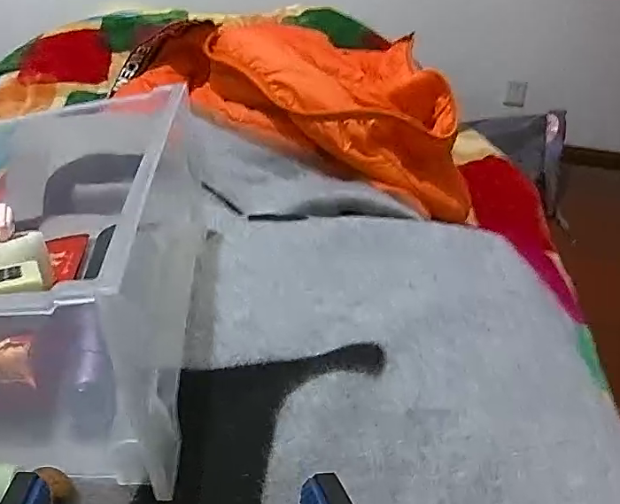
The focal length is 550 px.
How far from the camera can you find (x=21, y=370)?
0.116 metres

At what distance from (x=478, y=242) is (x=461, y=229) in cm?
1.3

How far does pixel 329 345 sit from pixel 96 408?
3.57 inches

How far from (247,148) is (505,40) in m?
1.629

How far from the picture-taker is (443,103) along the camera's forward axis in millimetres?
525

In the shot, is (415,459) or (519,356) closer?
(415,459)

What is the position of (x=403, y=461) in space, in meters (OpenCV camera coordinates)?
(0.030, 0.061, 0.156)

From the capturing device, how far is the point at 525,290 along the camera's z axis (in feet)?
0.836

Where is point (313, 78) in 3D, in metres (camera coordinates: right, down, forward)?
(0.009, -0.158, 0.486)

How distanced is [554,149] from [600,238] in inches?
12.26

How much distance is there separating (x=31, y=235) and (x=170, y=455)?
4.28 inches

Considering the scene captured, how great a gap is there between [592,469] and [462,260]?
4.82 inches

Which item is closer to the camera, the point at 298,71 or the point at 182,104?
the point at 182,104

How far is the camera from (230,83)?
1.628 feet

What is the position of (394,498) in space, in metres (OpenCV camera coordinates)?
(0.027, 0.069, 0.146)

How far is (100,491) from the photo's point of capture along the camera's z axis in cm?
14.4

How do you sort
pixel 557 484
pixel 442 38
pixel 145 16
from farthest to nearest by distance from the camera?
1. pixel 442 38
2. pixel 145 16
3. pixel 557 484

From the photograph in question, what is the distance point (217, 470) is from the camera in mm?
150

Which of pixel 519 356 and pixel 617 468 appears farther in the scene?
pixel 519 356

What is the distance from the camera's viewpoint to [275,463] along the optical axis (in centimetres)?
15.1

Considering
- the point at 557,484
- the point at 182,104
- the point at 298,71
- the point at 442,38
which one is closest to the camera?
the point at 557,484

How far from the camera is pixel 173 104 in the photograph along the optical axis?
21.6 centimetres

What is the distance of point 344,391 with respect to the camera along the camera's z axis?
17.3cm
